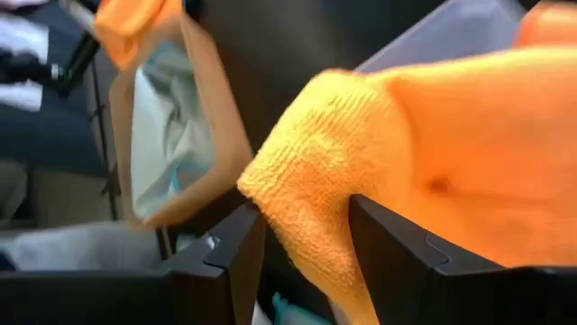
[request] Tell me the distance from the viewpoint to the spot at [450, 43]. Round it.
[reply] 21 centimetres
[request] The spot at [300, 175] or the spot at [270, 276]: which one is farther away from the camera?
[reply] the spot at [270, 276]
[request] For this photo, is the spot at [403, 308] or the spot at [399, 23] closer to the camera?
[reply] the spot at [403, 308]
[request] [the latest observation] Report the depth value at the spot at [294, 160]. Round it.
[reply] 10 centimetres
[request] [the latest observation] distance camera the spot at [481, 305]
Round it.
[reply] 5 centimetres
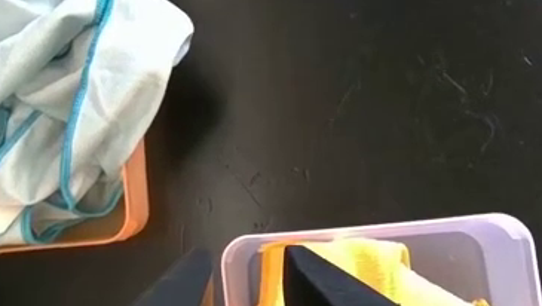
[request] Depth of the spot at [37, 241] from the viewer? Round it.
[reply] 33 centimetres
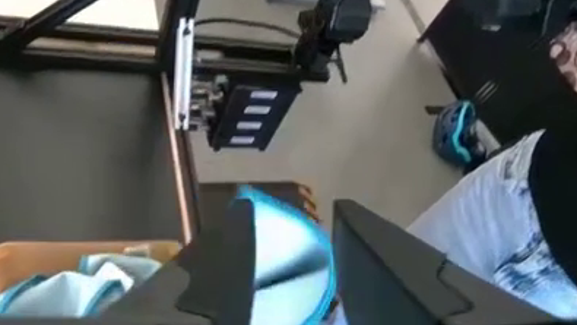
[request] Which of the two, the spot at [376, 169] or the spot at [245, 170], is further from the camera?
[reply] the spot at [376, 169]
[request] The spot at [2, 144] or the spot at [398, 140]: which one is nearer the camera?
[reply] the spot at [2, 144]
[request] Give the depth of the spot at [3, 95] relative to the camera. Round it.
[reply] 58 centimetres
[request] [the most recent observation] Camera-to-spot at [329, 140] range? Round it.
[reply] 208 centimetres
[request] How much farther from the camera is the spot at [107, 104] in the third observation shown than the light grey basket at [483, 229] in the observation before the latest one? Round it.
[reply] 31 centimetres
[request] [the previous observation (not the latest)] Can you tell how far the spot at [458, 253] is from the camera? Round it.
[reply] 35 centimetres
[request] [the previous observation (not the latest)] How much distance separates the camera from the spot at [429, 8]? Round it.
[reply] 40 centimetres
